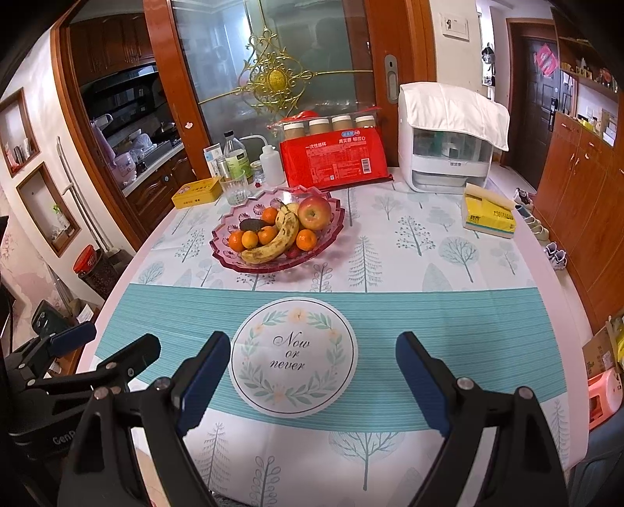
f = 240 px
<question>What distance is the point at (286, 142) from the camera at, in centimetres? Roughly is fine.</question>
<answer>Roughly 55 centimetres.</answer>
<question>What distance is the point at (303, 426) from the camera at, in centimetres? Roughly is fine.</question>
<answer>Roughly 27 centimetres.</answer>
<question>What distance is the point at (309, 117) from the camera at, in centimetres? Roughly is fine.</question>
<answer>Roughly 56 centimetres.</answer>
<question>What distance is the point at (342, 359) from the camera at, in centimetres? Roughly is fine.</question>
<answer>Roughly 33 centimetres.</answer>
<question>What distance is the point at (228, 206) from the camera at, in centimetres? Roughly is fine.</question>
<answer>Roughly 68 centimetres.</answer>
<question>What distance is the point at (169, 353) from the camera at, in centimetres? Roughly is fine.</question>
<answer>Roughly 37 centimetres.</answer>
